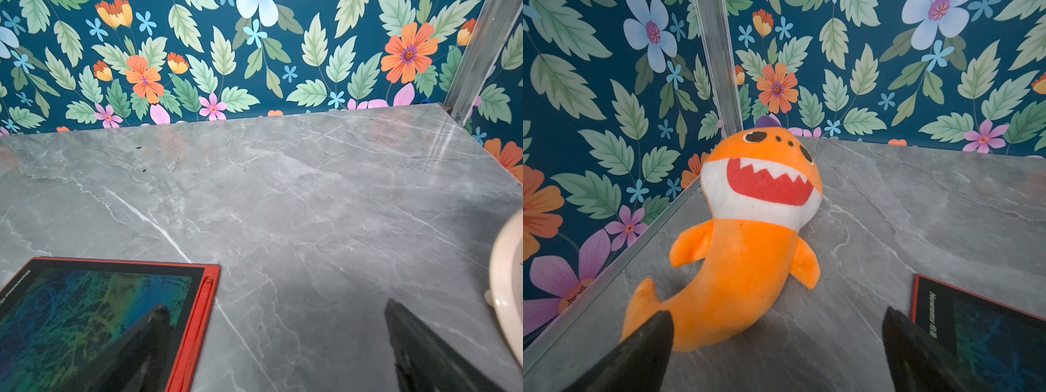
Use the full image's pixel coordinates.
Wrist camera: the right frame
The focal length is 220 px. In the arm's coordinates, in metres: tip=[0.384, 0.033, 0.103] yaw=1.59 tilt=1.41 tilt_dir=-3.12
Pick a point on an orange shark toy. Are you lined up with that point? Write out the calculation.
Orange shark toy: at (750, 220)
Where the gripper would land if lowered straight down: (791, 390)
Offset right in the image: about -0.030 m
Offset up in the image: about 0.086 m
Image right, in the arm's axes = (cos(yaw), sin(yaw)) = (cos(1.59), sin(1.59)) = (-0.019, 1.000)
Image up, in the arm's axes = (-sin(yaw), cos(yaw)) = (-1.000, -0.019)
Move = offset right * image right + offset up * image up = -0.030 * (-0.019, 1.000) + 0.086 * (-1.000, -0.019) = (-0.085, -0.032) m
Target = tip + move = (0.384, 0.033) + (-0.085, -0.032) = (0.299, 0.001) m
Length of the move = sqrt((-0.085)^2 + (-0.032)^2) = 0.091 m
Lined up (within 0.02 m)? 0.091 >= 0.02, so no
